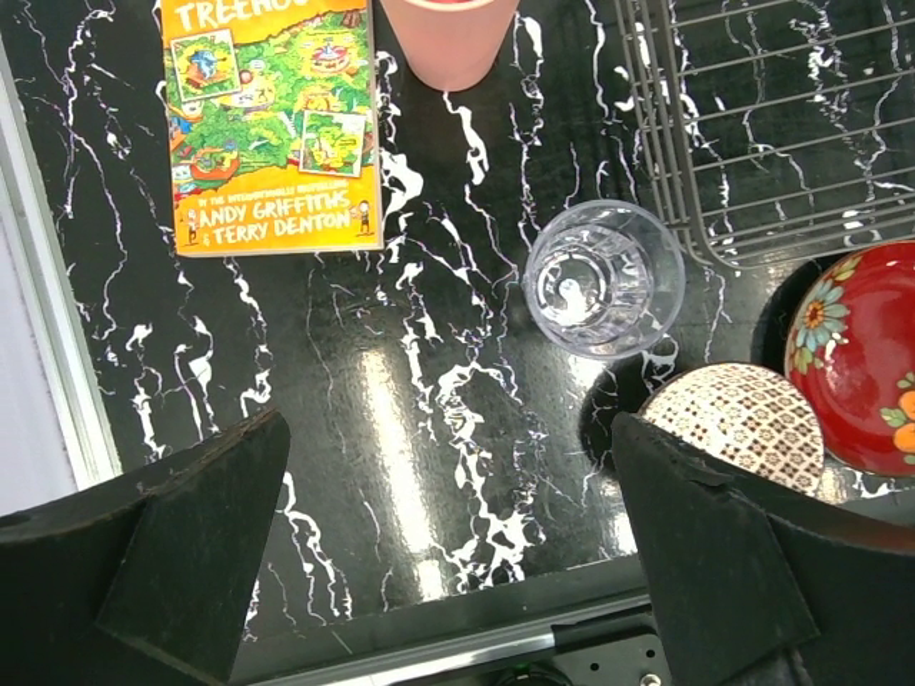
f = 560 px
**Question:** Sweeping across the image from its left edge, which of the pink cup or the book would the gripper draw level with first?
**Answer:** The book

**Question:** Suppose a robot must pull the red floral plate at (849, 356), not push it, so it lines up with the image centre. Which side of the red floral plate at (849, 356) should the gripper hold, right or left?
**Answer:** Left

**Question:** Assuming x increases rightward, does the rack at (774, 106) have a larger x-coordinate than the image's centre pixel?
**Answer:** Yes

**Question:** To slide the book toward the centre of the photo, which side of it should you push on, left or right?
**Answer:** Left

